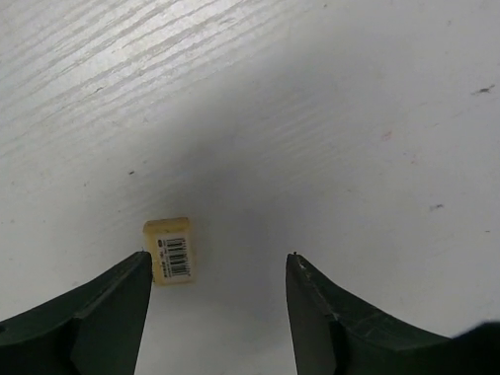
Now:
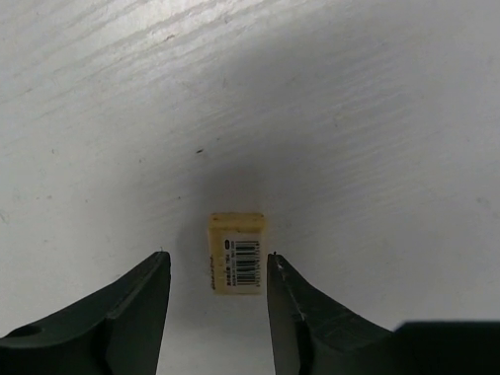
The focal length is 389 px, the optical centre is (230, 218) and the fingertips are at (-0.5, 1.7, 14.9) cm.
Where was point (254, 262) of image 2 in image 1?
[183, 256]
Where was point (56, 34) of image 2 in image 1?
[10, 92]
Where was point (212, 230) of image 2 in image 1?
[148, 233]
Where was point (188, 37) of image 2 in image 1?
[113, 87]
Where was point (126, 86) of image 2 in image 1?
[69, 127]
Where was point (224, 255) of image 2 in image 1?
[159, 252]
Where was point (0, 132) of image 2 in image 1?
out of view
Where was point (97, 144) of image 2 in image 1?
[49, 174]
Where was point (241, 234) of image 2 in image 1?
[170, 233]
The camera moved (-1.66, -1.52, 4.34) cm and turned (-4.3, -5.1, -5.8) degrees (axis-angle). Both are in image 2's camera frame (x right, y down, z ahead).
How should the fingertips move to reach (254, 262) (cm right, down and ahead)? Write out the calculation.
Match in image 1: (183, 256)
Lens distortion: small
Without the rotation = (183, 256) rotated by (4.3, 5.1, 5.8) degrees = (216, 223)
Parallax in y = 223 − 262 = -39 px
Pixels from centre = 223 − 218 = 5 px
Depth = (focal length × move down − pixels from centre × move ahead) / parallax = (389 × (-1.52) − 5 × 4.34) / (-39) = (-591.28 − 21.7) / (-39) = -612.98 / (-39) = 15.7 cm
Right of the camera = (x − centre x) × depth / focal length = (254 − 230) × 15.7 / 389 = 1.0 cm
Down from the camera = (y − centre y) × depth / focal length = (262 − 218) × 15.7 / 389 = 1.8 cm
From the fingertips = (right, down, depth) − fingertips = (1.0, 1.8, 15.7) − (-0.5, 1.7, 14.9) = (1.5, 0.1, 0.8) cm
Is that point where the fingertips would close? yes
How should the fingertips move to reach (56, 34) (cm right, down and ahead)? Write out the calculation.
Match in image 1: (10, 92)
Lens distortion: too large to triangulate
Estimated depth ≈ 13.4 cm
Right of the camera ≈ -6.1 cm
Down from the camera ≈ -6.5 cm
From the fingertips = (right, down, depth) − fingertips = (-6.1, -6.5, 13.4) − (-0.5, 1.7, 14.9) = (-5.6, -8.2, -1.5) cm
Is that point where the fingertips would close? no
